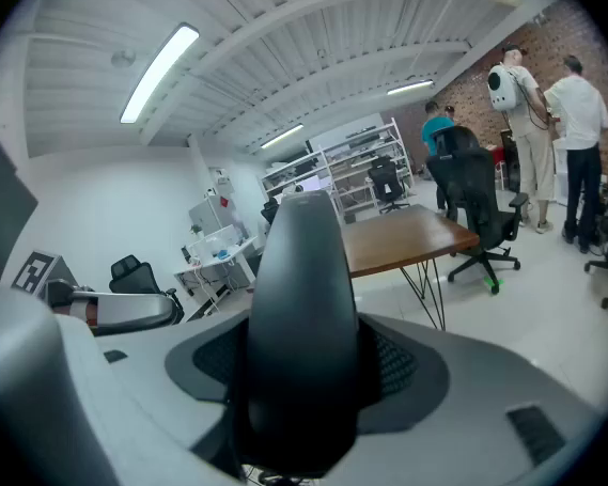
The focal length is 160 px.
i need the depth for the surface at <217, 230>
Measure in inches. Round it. 79
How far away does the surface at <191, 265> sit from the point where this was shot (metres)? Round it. 1.69
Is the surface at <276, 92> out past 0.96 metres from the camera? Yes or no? Yes
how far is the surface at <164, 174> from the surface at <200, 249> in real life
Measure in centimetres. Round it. 148
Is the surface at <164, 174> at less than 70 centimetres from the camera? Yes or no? No
